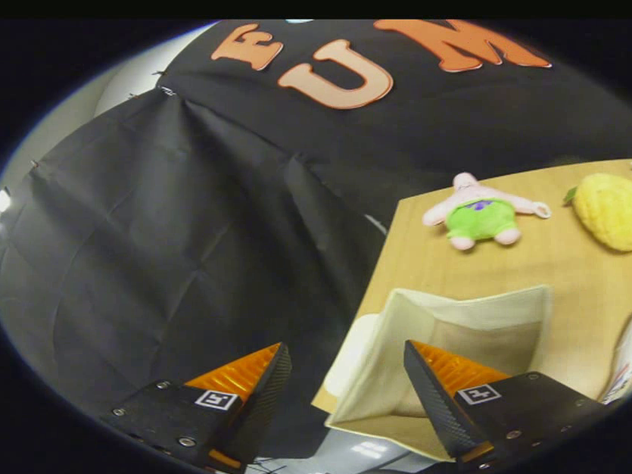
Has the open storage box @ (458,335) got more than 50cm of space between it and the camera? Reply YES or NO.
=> NO
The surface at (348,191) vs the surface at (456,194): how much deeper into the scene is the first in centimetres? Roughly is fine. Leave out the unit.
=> 58
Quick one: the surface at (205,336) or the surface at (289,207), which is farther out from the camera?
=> surface at (289,207)
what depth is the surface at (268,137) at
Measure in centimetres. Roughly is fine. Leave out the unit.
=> 90
